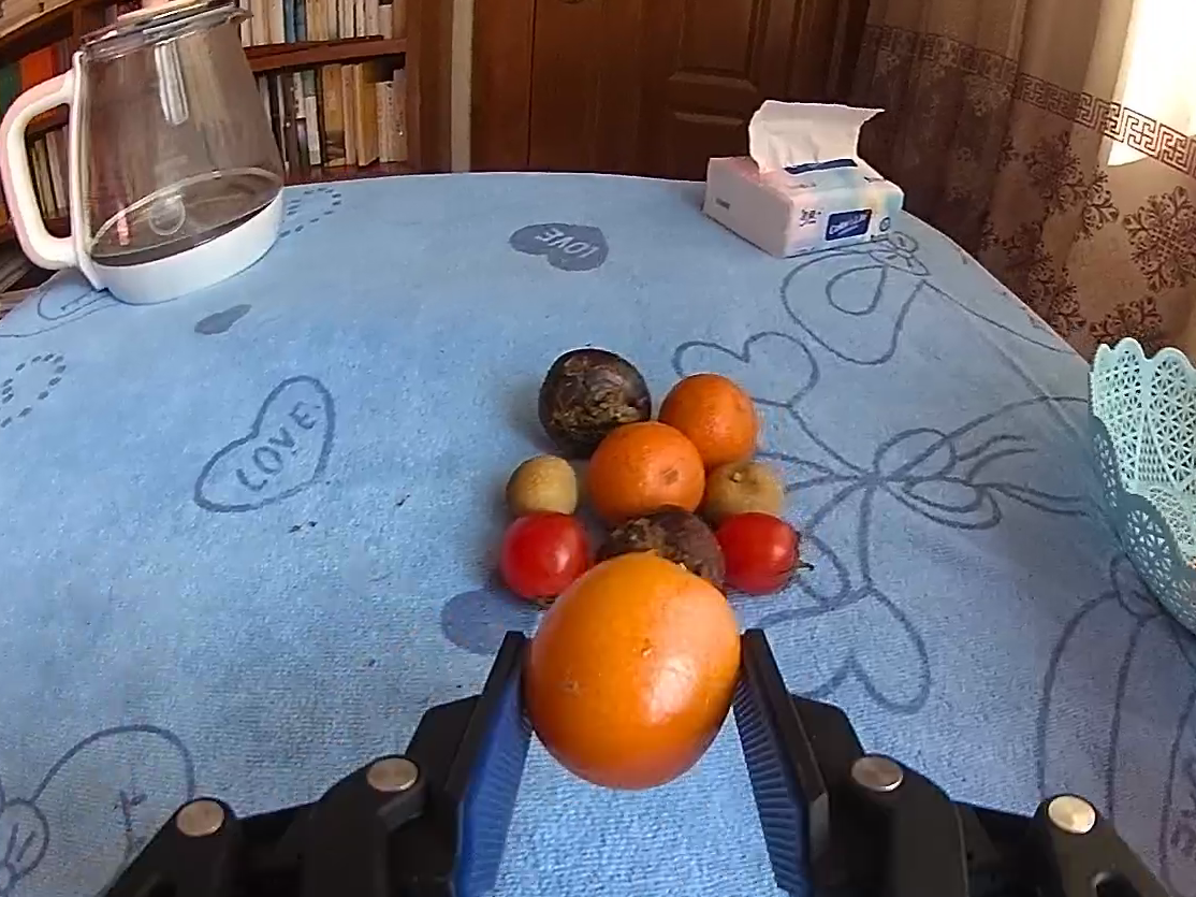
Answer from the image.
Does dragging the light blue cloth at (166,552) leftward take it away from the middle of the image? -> Yes
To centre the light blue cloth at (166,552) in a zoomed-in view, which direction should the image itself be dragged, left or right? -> Right
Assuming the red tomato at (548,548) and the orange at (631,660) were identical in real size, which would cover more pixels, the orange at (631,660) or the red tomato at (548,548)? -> The orange
